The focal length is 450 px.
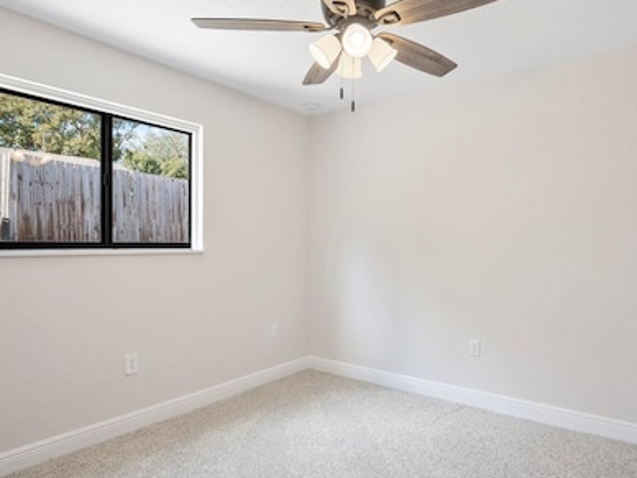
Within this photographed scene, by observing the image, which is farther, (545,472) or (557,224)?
(557,224)

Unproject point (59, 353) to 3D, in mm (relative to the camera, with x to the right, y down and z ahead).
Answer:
(-1423, 639, 2717)

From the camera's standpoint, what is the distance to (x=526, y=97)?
2.93 meters

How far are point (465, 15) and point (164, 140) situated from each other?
2.20 meters

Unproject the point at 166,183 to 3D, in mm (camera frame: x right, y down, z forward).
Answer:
(-1064, -405, 3366)

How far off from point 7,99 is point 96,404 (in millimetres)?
1790

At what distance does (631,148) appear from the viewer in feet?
8.24

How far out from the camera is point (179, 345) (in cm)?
329

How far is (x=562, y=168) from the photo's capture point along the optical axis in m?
2.78

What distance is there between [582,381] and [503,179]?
142cm

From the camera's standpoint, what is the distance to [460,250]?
3288 mm

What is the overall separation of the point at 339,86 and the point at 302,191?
1133 millimetres

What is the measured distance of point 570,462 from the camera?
7.62ft

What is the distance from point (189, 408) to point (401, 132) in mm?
2605

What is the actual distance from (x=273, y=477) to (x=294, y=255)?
2097mm

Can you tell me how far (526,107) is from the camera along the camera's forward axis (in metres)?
2.93

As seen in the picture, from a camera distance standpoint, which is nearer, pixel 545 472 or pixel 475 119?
pixel 545 472

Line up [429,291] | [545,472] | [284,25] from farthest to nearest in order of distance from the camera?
1. [429,291]
2. [545,472]
3. [284,25]

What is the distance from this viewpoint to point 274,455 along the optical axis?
2.58m

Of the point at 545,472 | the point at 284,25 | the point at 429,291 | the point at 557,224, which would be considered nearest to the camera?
the point at 284,25

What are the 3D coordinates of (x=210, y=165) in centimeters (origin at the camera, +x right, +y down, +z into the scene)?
(-78, -56, 347)

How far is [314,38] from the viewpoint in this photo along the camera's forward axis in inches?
104

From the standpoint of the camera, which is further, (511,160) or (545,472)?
(511,160)
